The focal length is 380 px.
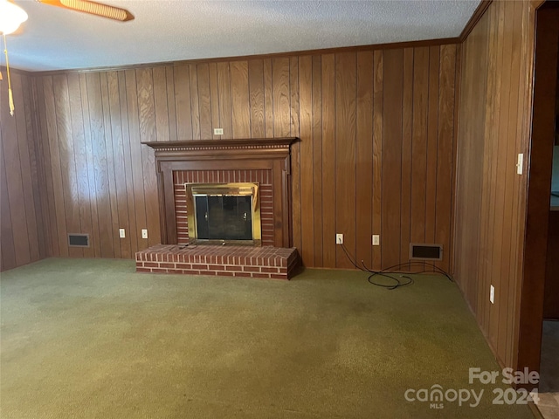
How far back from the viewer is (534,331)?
1.96 m

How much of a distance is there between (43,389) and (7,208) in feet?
10.7

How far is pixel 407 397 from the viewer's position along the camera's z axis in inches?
78.1

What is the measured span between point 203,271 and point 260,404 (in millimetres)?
2322

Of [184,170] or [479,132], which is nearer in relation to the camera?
[479,132]

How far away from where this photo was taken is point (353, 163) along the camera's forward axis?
4066 millimetres

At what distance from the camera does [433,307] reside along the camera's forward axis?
3115 mm

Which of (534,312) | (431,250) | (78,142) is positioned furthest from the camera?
(78,142)

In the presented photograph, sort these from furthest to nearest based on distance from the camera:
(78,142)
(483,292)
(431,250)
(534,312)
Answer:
1. (78,142)
2. (431,250)
3. (483,292)
4. (534,312)

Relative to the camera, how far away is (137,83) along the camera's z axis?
4551 mm

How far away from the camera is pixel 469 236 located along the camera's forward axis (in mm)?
3199

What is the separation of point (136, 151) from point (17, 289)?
1.96 metres

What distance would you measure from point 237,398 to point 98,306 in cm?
190

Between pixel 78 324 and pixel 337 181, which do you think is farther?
pixel 337 181

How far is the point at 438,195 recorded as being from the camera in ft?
12.9

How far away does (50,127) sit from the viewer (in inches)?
192

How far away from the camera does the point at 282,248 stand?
14.2ft

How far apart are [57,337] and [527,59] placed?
135 inches

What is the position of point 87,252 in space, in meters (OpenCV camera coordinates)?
(-2.53, 0.57, 5.00)

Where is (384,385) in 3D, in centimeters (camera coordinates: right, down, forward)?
(58, 97, 209)

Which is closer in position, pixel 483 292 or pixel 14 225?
pixel 483 292

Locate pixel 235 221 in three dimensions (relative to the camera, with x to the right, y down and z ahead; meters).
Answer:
(-0.52, 0.14, 4.49)

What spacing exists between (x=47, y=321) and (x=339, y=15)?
3387 mm
